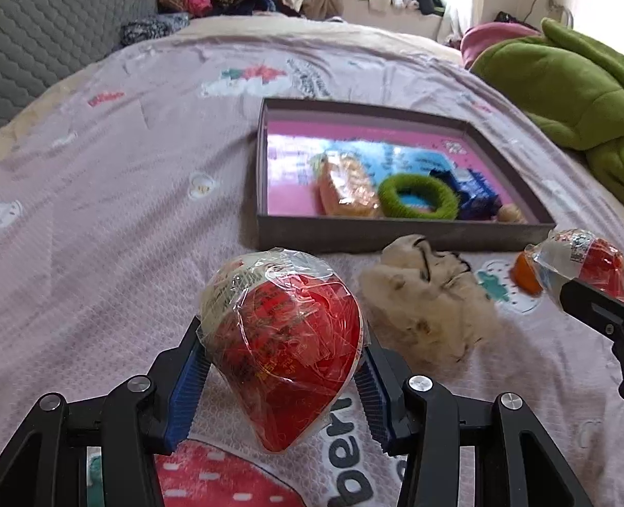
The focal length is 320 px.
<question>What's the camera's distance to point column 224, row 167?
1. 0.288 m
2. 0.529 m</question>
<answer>1. 0.288 m</answer>
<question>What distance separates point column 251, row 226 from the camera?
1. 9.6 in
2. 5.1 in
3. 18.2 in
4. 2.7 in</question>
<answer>1. 9.6 in</answer>
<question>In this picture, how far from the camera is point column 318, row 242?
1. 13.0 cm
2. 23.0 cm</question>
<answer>2. 23.0 cm</answer>
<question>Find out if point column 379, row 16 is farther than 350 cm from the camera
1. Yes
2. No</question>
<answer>2. No</answer>
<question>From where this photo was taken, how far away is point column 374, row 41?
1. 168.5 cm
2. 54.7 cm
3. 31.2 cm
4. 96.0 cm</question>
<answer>4. 96.0 cm</answer>
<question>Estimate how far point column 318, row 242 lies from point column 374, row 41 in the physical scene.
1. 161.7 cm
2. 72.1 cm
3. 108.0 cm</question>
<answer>3. 108.0 cm</answer>
